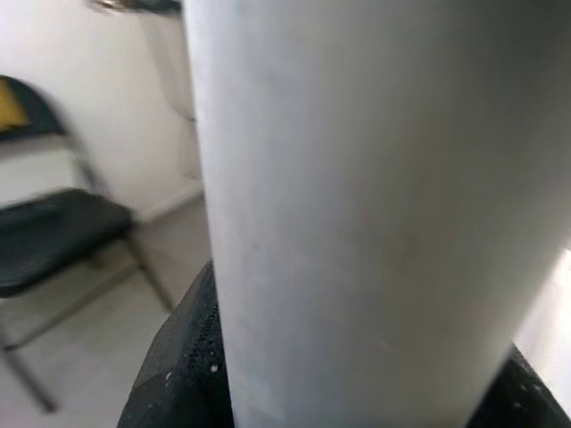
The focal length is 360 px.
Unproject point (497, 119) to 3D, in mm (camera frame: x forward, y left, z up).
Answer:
(52, -31, 13)

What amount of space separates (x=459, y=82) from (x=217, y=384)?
62mm

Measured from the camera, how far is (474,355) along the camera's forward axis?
6.1 cm

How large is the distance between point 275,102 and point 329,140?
0.01 meters

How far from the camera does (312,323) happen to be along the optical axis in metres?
0.06

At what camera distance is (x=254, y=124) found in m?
0.06

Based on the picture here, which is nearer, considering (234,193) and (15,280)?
(234,193)

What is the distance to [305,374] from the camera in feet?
0.21

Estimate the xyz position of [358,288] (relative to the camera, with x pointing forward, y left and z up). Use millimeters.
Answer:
(57, -12, -12)

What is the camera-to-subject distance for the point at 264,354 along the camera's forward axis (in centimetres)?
6.4

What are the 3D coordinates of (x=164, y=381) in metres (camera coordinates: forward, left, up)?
(0.061, 0.020, -0.029)

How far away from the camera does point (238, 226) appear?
0.06 meters

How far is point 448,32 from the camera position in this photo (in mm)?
49

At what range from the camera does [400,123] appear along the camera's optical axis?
0.170 feet

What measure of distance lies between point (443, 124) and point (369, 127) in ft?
0.03

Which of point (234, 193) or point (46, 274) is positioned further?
point (46, 274)

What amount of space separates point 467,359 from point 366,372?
0.056 ft

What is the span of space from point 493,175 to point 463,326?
2.5 centimetres

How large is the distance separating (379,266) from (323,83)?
2.9 cm

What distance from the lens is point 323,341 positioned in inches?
2.42

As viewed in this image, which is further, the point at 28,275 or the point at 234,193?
the point at 28,275
